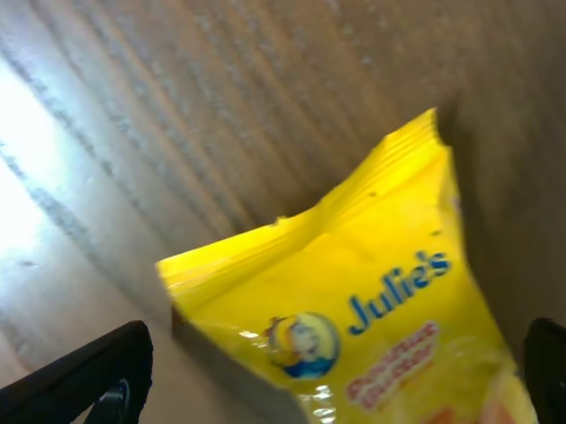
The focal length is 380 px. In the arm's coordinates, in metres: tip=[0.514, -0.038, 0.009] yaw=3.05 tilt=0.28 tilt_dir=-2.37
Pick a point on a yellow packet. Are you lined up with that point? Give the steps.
Yellow packet: at (331, 296)
Going straight down, the gripper lands at: (331, 350)
Error right in the picture ≈ -0.003 m
Error up in the picture ≈ 0.022 m
Picture right, in the arm's axes = (cos(yaw), sin(yaw)) = (cos(3.05), sin(3.05)) = (-0.996, 0.091)
Picture up, in the arm's axes = (-sin(yaw), cos(yaw)) = (-0.091, -0.996)
Move = error right · picture right + error up · picture up = -0.003 · (-0.996, 0.091) + 0.022 · (-0.091, -0.996) = (0.001, -0.022) m
New position = tip + move = (0.514, -0.038) + (0.001, -0.022) = (0.515, -0.060) m
Distance to move = √(0.001² + (-0.022)²) = 0.022 m
Lined up (within 0.02 m)? 0.022 ≥ 0.02, so no
